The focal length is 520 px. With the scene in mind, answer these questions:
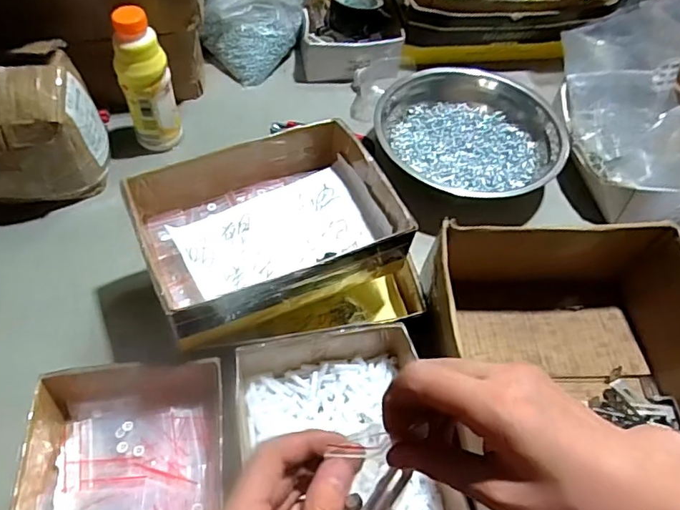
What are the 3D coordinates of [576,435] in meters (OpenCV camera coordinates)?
(0.115, 0.088, 0.265)

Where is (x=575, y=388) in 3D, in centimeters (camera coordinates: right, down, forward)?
(25.3, 14.4, 58.6)

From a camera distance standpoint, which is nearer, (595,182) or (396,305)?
(396,305)

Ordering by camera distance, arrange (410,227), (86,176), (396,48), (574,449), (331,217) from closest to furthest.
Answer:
(574,449), (410,227), (331,217), (86,176), (396,48)

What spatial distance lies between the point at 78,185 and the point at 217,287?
0.302 meters

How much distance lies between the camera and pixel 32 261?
61.1 centimetres

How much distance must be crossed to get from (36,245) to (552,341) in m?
0.627

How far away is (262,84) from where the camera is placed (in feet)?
2.726

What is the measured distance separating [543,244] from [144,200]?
1.422 feet

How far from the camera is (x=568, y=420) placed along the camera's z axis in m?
0.267

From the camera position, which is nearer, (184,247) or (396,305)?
(184,247)

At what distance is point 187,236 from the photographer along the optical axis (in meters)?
0.528

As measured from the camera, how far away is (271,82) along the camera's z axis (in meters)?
0.832

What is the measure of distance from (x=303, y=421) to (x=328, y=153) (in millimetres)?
298

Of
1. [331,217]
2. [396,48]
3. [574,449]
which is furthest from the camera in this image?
[396,48]

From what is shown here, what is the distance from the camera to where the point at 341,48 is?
2.721ft

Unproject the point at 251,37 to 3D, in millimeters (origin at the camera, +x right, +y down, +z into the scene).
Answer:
(-142, -344, 823)

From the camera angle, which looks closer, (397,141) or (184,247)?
(184,247)

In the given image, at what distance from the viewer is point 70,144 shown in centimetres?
60.7

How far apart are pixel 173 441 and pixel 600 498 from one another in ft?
1.223

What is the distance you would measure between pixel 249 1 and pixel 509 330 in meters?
0.606

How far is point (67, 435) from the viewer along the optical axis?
0.489 metres

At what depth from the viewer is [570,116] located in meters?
0.760
